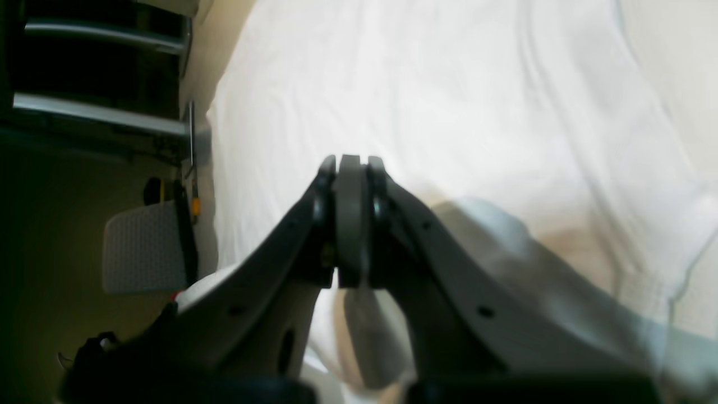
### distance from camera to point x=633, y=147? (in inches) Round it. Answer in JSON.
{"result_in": 4}

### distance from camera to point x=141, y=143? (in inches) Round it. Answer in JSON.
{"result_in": 42}

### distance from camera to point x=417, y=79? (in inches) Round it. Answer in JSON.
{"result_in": 7}

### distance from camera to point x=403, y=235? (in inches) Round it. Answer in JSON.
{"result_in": 3}

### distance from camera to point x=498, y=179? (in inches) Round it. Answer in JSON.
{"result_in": 5}

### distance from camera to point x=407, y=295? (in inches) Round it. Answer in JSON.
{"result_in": 3}

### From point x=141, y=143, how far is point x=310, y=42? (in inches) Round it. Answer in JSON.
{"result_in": 41}

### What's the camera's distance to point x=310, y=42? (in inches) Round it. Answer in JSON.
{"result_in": 11}

